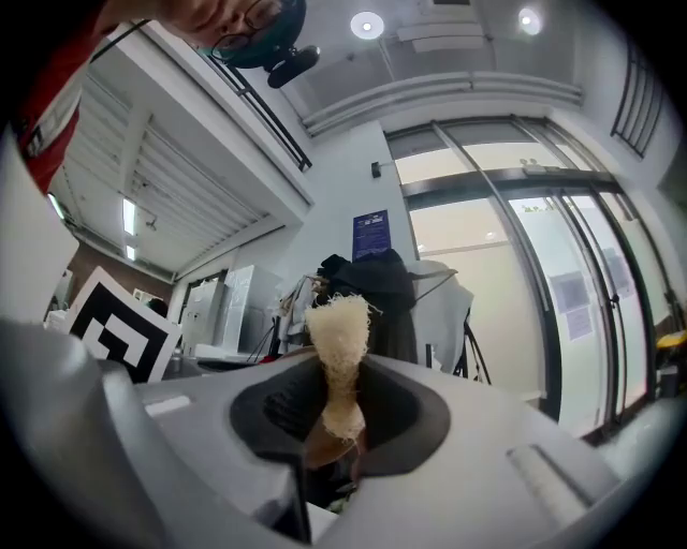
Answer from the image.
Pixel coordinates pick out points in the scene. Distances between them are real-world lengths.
Prompt: dist pixel (203,210) to pixel (404,337)?
Response: 289.2 cm.

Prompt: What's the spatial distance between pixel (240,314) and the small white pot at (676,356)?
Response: Not found.

Prompt: Find the scrubber. Give the pixel, then the depth in cm.
Response: (339,344), 8.5 cm

